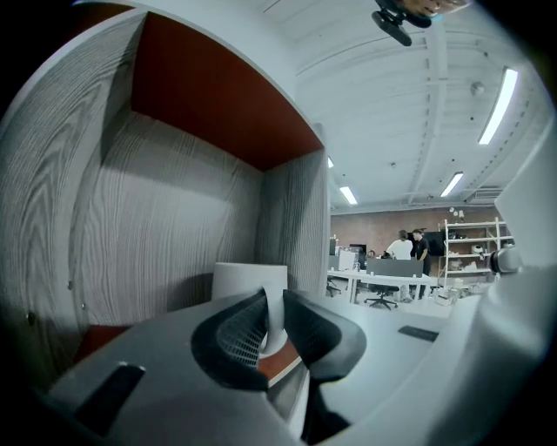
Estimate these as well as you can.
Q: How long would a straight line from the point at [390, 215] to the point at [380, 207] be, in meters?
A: Roughly 0.451 m
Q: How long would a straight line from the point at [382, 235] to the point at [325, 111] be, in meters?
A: Roughly 4.378 m
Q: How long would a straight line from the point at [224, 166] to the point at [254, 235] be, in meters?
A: Roughly 0.133 m
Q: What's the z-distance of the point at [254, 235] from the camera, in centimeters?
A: Roughly 24.3 cm
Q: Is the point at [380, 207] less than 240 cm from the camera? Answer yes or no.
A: No
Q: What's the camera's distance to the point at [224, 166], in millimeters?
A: Roughly 199 mm
